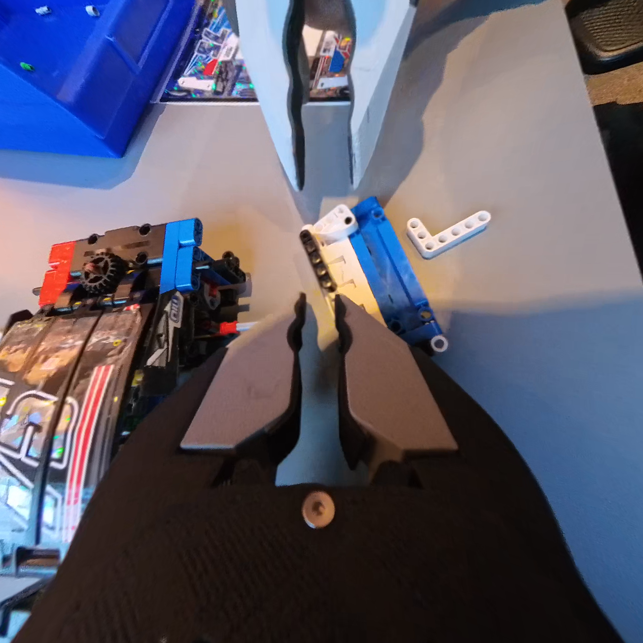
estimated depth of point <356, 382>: 81 millimeters
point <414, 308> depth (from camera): 142 millimeters
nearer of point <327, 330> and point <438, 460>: point <438, 460>
